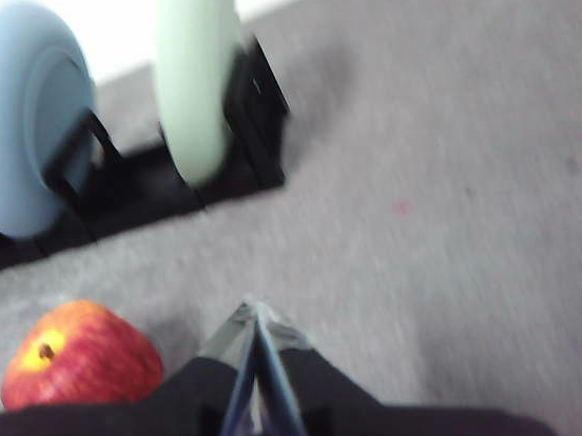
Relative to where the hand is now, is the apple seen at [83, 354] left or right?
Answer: left
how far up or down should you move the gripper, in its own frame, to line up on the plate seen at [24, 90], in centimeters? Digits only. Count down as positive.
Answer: -3.6
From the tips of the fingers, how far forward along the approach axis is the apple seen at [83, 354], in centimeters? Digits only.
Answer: 7.1
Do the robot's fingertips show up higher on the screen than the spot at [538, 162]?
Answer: no
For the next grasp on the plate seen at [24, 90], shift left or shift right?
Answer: left
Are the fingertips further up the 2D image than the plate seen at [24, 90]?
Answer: no
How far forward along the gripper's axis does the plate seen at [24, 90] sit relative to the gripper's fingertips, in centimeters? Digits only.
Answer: 23.8
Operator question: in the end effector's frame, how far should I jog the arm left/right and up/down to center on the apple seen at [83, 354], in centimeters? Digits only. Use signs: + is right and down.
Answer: (-8.1, 6.7)
